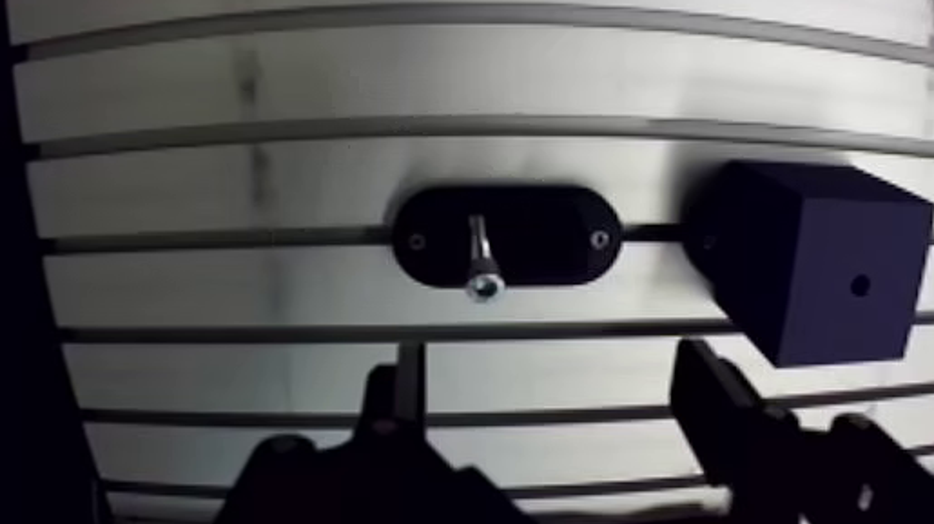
Q: The block at 818,272 is not as close as the bolt at 476,258 to which side edge of the photo, left or right?
A: Left
Q: Which one, the bolt at 476,258 or the block at 818,272, is not the rightmost of the two?
A: The bolt
